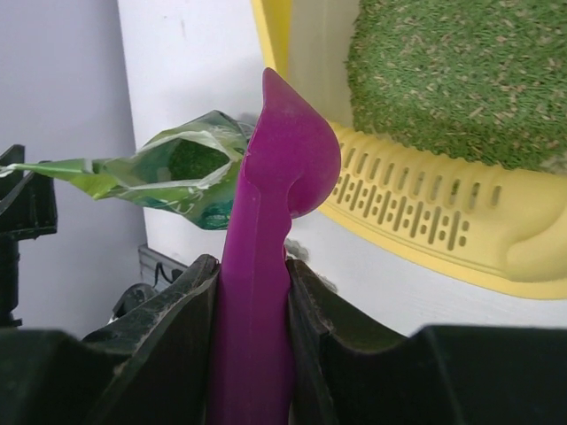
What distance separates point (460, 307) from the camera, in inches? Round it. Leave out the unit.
14
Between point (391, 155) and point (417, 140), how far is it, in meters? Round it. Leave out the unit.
0.08
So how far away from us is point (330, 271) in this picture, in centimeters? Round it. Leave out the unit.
46
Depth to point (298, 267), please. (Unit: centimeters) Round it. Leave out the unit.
12
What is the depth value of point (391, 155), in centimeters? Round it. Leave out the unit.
28
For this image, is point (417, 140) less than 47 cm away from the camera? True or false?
True.
